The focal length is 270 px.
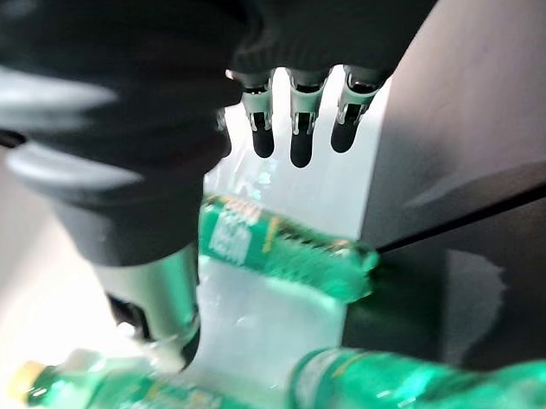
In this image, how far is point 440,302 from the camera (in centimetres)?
14.3

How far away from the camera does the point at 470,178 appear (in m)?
0.149

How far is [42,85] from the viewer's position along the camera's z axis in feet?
0.136

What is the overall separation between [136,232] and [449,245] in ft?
0.504

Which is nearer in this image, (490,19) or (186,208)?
(186,208)

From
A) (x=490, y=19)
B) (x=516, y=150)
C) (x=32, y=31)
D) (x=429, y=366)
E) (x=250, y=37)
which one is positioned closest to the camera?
(x=32, y=31)

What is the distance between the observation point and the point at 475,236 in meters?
0.136

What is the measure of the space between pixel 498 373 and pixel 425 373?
0.069 ft

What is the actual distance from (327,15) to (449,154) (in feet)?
0.457

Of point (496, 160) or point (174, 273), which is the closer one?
point (174, 273)

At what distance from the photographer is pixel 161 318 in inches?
3.12

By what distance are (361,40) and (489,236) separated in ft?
0.353

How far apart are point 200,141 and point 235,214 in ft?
0.455

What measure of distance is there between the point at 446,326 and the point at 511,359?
0.034 m

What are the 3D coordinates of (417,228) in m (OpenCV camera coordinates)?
(0.091, 0.015, 0.178)

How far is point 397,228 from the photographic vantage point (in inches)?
7.84

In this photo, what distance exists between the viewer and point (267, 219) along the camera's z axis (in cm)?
19.9

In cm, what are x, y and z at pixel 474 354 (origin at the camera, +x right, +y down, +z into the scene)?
(8.5, 6.4, 11.7)

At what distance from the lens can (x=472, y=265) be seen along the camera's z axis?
0.435ft

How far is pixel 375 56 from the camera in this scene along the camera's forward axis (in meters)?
0.087

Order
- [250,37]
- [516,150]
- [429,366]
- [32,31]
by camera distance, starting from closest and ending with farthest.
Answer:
[32,31], [250,37], [429,366], [516,150]

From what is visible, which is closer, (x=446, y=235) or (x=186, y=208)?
(x=186, y=208)

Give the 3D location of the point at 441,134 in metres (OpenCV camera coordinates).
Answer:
(0.107, -0.044, 0.182)
